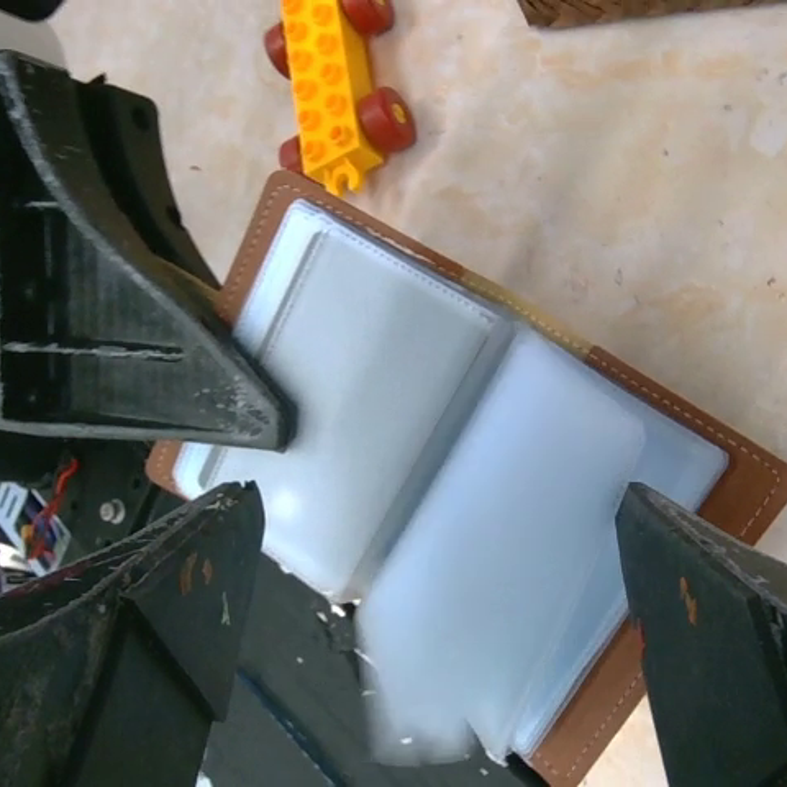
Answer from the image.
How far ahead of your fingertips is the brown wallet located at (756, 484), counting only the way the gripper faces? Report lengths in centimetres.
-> 0.6 centimeters
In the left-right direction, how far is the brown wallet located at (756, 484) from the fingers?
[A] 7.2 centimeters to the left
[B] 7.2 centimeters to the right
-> [B]
